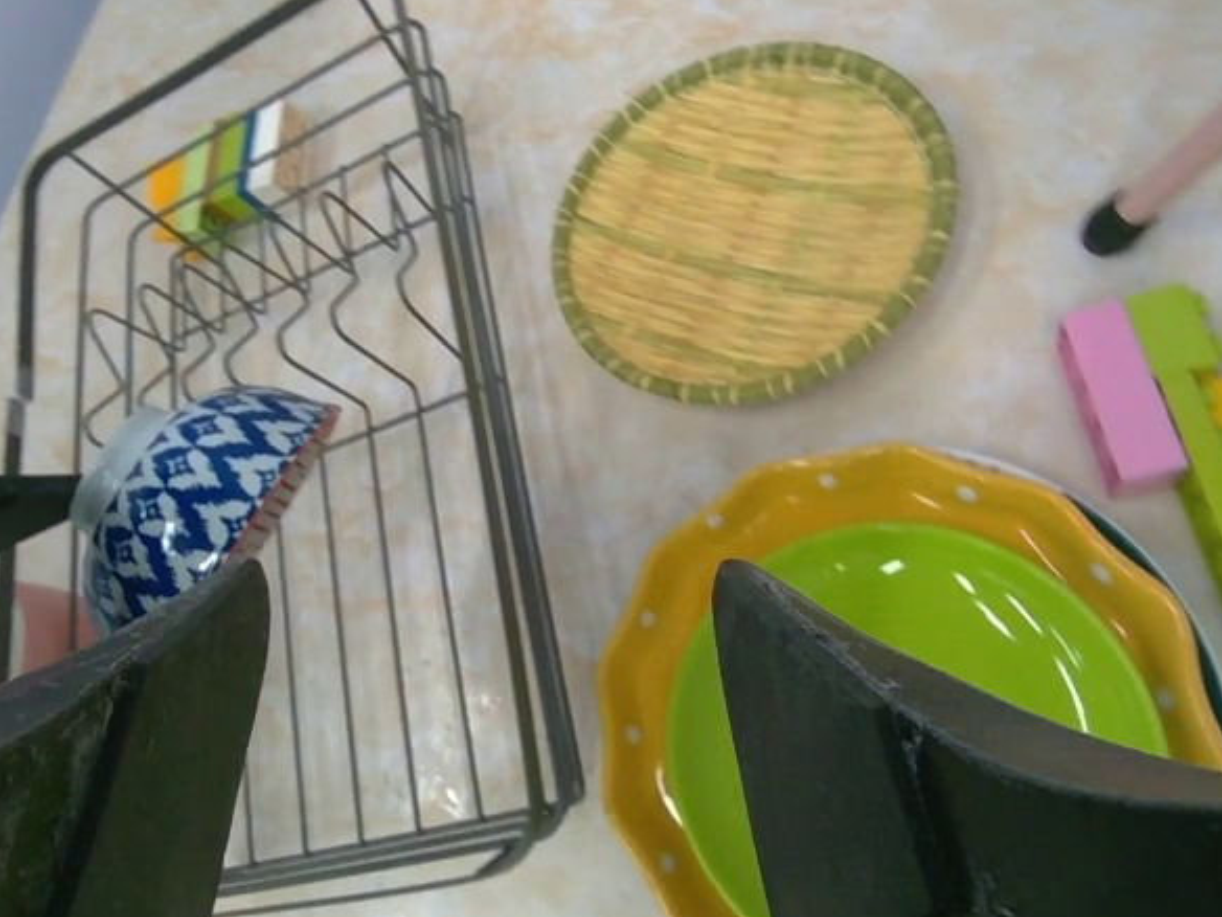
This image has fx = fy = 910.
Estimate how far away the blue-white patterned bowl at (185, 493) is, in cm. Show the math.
Real size ~ 8.6 cm
Edges: (88, 541), (334, 407)
Apparent size = sqrt((334 - 88)**2 + (541 - 407)**2) = 280 px
Depth = focal length * real size / apparent size = 910 * 8.6 / 280 = 27.9 cm
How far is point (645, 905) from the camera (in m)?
0.355
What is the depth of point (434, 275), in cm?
50.0
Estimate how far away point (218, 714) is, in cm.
12.1
